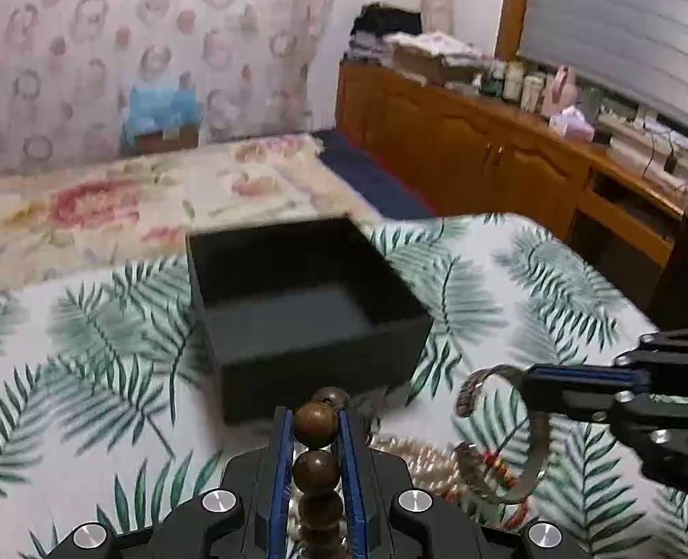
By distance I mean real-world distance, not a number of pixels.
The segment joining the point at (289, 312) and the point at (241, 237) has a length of 7 cm.
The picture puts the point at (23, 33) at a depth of 120 cm.
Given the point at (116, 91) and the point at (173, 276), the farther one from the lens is the point at (116, 91).
